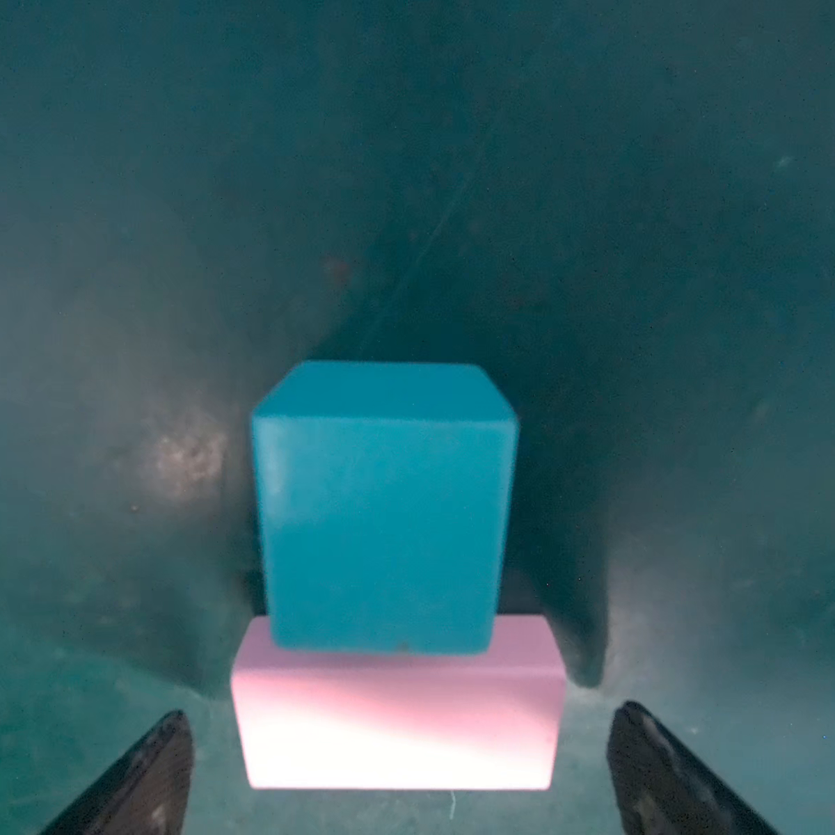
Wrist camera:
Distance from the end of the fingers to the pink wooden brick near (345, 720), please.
1.3 centimeters from the fingertips.
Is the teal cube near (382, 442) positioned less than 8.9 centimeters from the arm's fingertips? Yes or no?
yes
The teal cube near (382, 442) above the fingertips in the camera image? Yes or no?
Yes.
